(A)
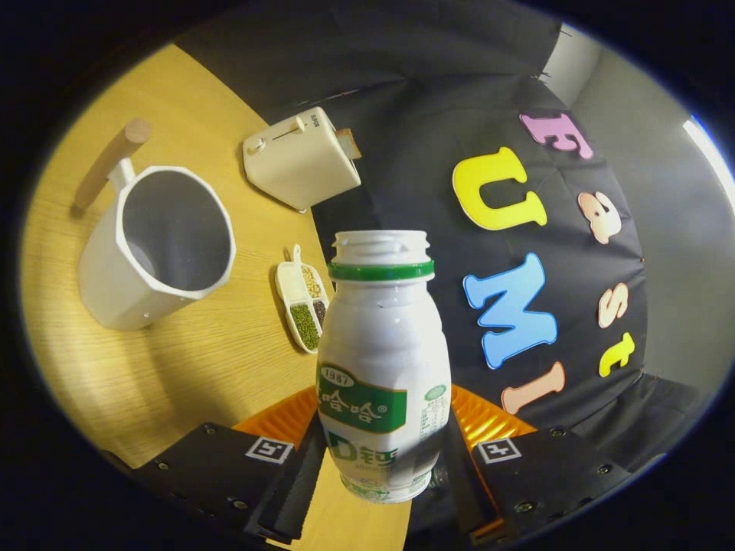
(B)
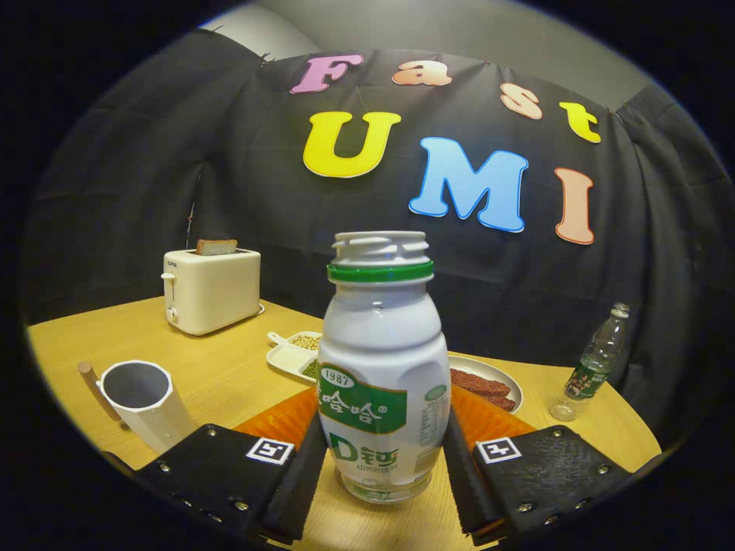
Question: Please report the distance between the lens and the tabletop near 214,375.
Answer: 314 mm

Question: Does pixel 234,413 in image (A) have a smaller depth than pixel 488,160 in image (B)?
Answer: Yes

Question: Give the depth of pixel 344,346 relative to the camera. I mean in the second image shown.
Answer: 86 mm

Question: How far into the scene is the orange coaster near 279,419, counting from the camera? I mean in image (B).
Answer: 95 mm

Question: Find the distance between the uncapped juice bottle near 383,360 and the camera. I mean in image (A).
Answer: 81 mm

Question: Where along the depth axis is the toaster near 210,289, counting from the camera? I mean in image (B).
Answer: 455 mm

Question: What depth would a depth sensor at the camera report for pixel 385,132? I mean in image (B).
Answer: 731 mm

